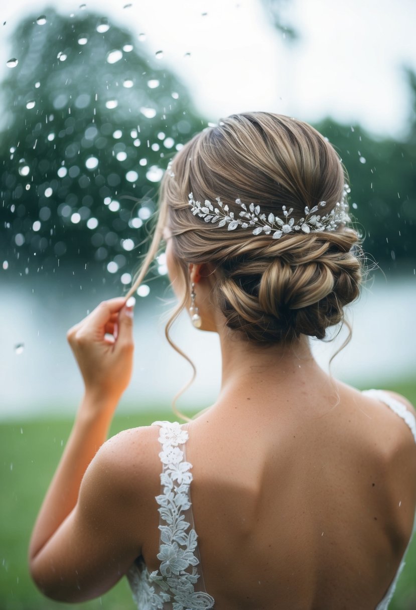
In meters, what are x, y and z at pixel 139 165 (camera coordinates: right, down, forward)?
(-0.38, -0.77, 2.83)

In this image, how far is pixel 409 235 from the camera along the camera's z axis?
5.89m

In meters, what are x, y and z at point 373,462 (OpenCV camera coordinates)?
(0.43, 0.41, 1.34)

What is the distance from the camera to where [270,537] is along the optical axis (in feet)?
3.96

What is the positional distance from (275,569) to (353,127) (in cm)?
312

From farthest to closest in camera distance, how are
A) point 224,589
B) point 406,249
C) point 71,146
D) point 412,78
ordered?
point 406,249, point 412,78, point 71,146, point 224,589

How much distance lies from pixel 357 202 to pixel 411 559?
2697 millimetres

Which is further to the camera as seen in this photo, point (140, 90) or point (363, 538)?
point (140, 90)

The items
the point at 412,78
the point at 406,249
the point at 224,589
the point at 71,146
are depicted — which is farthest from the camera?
the point at 406,249

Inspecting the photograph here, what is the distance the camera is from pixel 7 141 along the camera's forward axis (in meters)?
2.31

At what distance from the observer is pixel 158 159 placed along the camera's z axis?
267 centimetres

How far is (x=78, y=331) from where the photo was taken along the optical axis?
1688 millimetres

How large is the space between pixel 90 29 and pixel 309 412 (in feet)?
6.79

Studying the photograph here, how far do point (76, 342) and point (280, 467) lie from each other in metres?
0.81

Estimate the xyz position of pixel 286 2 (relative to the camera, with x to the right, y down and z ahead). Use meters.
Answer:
(0.44, -1.69, 2.87)

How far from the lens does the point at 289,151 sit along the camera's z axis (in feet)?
4.16

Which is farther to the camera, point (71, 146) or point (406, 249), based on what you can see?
point (406, 249)

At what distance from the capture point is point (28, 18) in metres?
2.31

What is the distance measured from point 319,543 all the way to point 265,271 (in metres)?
0.69

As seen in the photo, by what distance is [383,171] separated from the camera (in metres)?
4.84

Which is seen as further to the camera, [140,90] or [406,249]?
[406,249]

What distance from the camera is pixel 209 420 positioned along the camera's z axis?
1.22 metres

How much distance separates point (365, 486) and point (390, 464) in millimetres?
99
